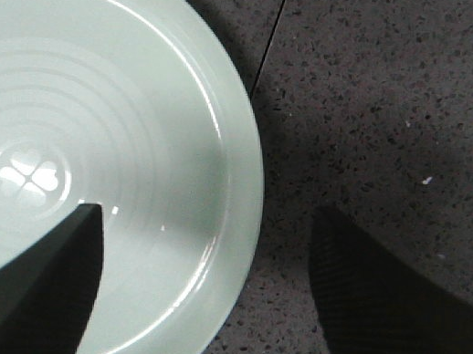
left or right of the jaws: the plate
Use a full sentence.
Compared with the jaws, the plate is off to the left.
